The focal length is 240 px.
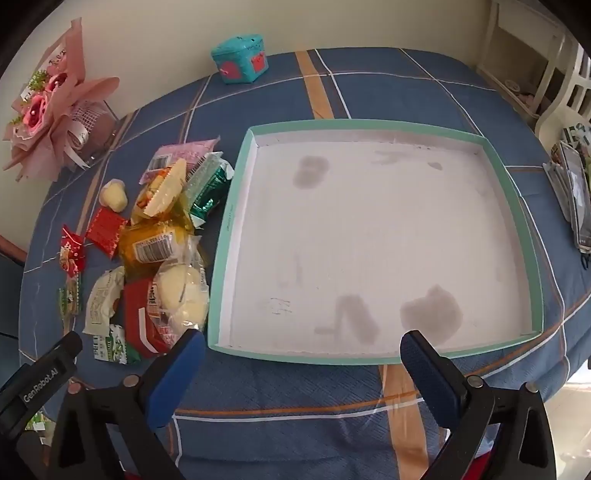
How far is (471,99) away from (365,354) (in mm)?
451

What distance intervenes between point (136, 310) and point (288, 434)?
0.175 m

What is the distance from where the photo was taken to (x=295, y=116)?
284mm

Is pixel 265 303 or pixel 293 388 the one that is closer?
pixel 293 388

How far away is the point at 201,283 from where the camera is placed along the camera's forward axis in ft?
0.537

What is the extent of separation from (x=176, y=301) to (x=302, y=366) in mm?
106

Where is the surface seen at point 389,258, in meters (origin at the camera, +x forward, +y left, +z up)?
(0.189, -0.080, -0.015)

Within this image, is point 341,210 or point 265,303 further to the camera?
point 341,210

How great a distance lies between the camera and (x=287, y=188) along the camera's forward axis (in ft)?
0.765

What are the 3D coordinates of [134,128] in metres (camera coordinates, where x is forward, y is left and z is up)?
(0.378, 0.342, 0.248)

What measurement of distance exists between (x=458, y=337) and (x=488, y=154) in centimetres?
21.8

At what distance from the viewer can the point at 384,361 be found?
5.20 inches

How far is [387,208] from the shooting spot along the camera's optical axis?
20.8cm

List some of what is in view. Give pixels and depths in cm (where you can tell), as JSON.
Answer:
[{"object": "white chair", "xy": [565, 91]}, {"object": "shallow teal-rimmed white tray", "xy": [373, 237], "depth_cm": 19.9}, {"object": "flower bouquet", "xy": [63, 118]}, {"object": "teal toy box", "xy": [241, 60]}]

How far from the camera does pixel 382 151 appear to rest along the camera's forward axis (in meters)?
0.238

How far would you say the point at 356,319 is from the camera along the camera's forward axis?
0.173 meters

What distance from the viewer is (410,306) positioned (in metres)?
0.169
